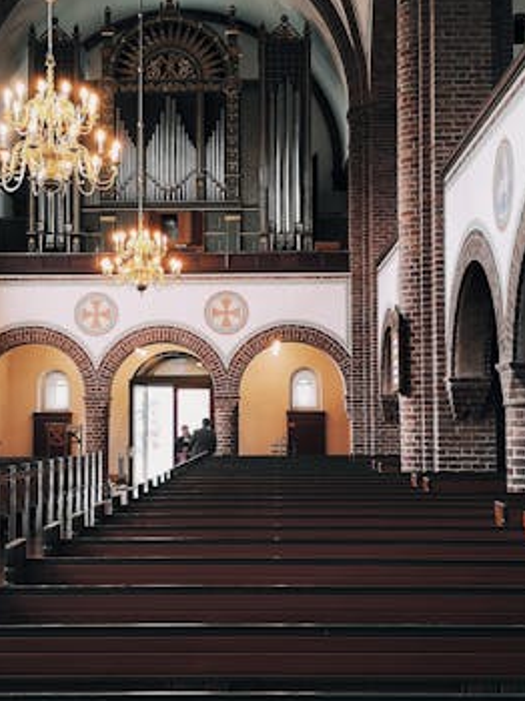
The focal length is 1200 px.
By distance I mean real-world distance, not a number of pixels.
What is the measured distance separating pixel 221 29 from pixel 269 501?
65.5ft

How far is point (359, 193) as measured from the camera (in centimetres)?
2229

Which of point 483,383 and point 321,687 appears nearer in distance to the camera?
point 321,687

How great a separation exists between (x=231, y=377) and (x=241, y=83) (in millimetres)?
6552

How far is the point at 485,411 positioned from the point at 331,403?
14.4m

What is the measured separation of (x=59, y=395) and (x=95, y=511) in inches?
793

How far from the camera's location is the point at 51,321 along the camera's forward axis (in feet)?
78.1

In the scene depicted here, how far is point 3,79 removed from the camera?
25.2 meters

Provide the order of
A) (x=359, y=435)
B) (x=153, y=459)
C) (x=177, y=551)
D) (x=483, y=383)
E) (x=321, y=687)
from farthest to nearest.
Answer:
(x=153, y=459)
(x=359, y=435)
(x=483, y=383)
(x=177, y=551)
(x=321, y=687)

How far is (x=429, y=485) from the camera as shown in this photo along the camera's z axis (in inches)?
423

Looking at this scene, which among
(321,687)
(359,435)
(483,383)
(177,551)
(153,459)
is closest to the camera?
(321,687)

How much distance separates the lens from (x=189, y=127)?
25.8 meters

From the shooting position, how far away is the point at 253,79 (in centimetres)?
2671

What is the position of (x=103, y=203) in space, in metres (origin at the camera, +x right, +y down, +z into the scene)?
(-3.34, -3.08, 25.16)

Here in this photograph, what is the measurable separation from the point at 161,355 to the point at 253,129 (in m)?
5.84

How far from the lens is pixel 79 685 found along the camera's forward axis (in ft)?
10.2

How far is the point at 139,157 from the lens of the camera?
23.0 meters

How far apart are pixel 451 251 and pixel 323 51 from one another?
14.1 metres

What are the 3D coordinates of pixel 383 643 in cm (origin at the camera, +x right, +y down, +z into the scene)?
(34, 81, 333)

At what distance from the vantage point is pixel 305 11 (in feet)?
79.9

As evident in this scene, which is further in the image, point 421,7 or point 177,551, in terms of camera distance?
point 421,7

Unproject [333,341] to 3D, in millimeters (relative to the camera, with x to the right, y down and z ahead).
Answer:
(1395, -175, 23647)

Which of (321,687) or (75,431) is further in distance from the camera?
(75,431)
